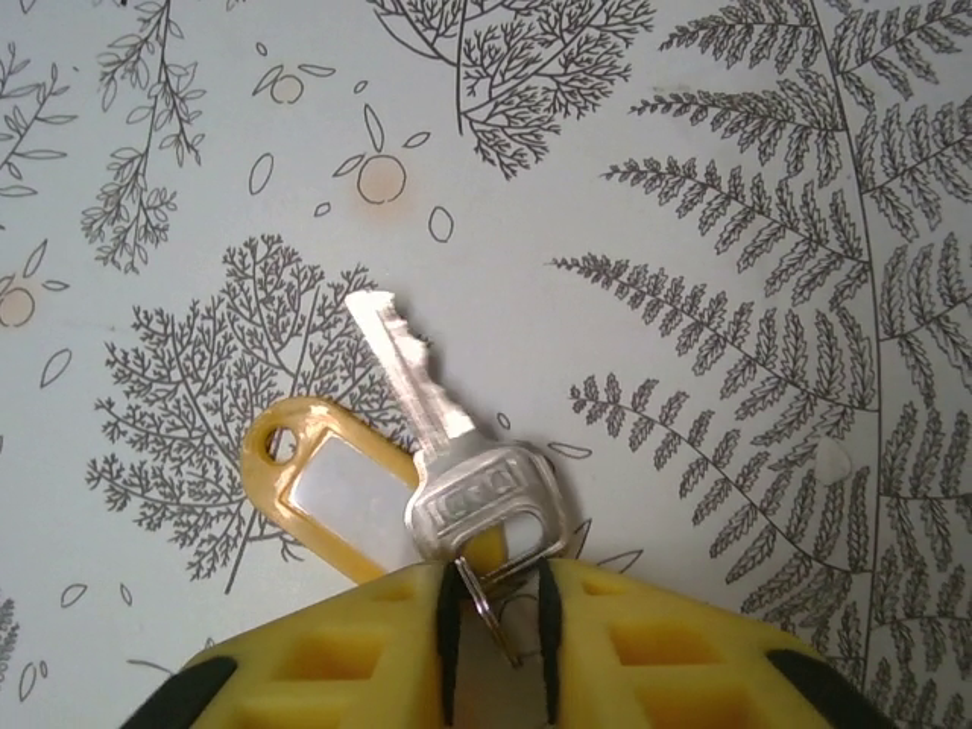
Operator: Moving the yellow plastic tag at (336, 494) the greatest distance sideways to touch a side border, which border, left or right, would it touch?
Robot: Right.
Operator: Is the yellow plastic tag at (336, 494) lost if only the left half of the frame is kept?
Robot: No.
